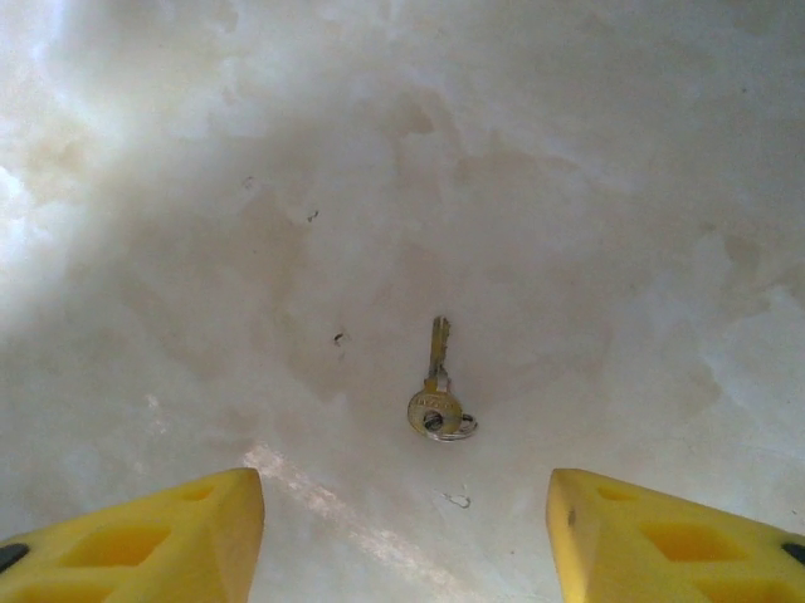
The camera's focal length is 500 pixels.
| the key at [437, 415] along-axis offset from the fingertips | 4.5 cm. |
| the key at [437, 415] lateral offset relative to the gripper | Right by 0.9 cm. |
